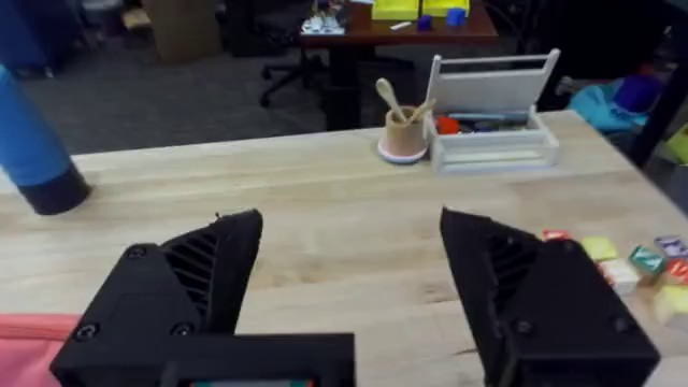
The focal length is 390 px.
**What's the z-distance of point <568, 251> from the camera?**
135 millimeters

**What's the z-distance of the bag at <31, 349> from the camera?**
330 millimeters

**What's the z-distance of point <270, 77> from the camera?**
2828 millimeters

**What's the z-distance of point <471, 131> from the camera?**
638 millimeters

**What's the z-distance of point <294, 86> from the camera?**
2727 millimeters

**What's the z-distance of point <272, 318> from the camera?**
432 millimeters

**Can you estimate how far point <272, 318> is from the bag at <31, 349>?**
210 millimeters

